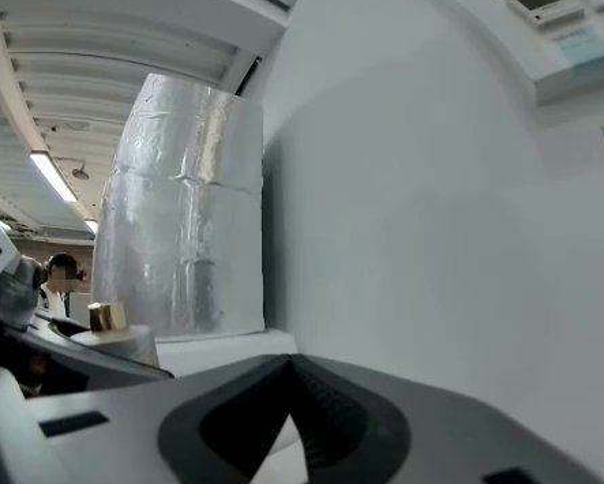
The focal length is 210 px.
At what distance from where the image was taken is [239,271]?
0.431 meters

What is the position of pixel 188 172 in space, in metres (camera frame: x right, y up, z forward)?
(-0.247, 0.157, 0.407)

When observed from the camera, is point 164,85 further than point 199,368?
Yes

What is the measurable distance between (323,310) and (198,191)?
370 millimetres

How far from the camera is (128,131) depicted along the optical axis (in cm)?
33.9

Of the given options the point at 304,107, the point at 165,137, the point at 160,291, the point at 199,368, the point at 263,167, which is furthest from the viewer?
the point at 263,167

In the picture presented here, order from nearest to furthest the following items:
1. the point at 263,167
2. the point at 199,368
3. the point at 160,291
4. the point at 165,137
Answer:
the point at 199,368 → the point at 160,291 → the point at 165,137 → the point at 263,167

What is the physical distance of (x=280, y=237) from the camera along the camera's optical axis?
0.571 meters

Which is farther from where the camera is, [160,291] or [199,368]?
[160,291]

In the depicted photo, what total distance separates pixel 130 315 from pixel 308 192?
1.511 feet

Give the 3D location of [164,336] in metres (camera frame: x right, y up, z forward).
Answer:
(-0.253, -0.173, 0.311)

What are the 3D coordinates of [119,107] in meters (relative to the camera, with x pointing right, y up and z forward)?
(-1.536, 1.197, 1.220)

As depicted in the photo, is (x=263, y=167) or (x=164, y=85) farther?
(x=263, y=167)

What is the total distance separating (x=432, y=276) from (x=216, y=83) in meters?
1.809

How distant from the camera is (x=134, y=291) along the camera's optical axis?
298 millimetres

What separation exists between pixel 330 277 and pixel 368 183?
0.195 m

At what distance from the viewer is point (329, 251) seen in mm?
422

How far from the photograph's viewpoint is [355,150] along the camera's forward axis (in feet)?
1.312

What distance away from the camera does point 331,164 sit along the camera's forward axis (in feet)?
1.470

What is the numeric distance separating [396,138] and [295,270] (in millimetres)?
355

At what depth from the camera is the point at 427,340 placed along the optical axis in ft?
0.823

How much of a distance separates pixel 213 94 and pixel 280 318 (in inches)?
25.66

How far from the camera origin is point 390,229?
0.324 m
